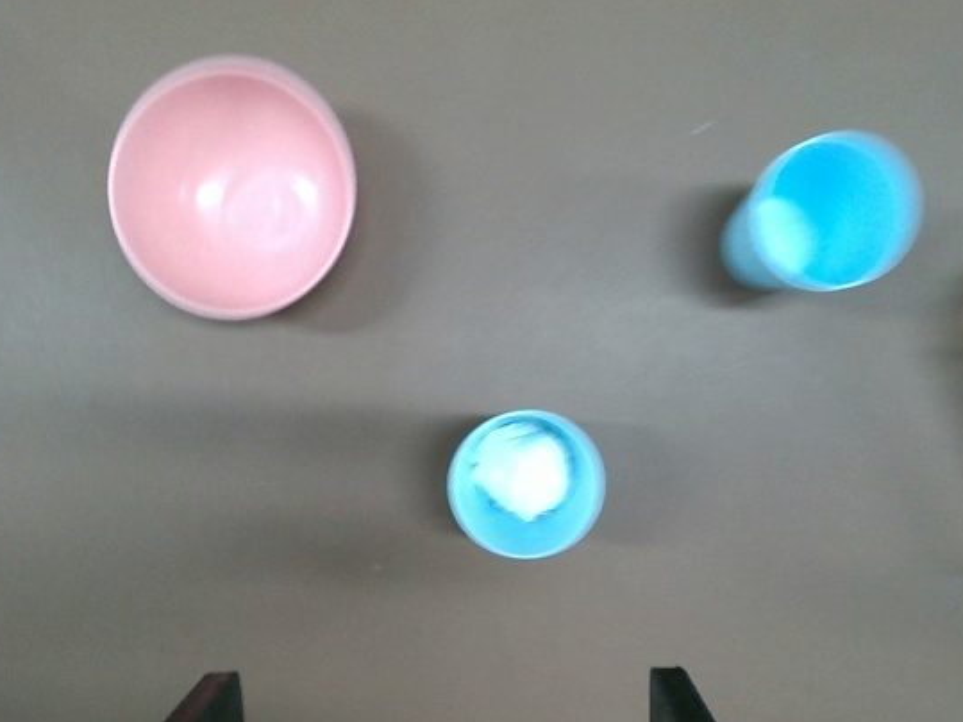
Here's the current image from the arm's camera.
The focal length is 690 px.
In which direction, right or left, would the pink bowl at (233,165) travel across the frame if it were brought toward the middle?
right
Suppose the arm on whichever side of the frame is closer handles the pink bowl at (233,165). Is that the left-side arm?
yes
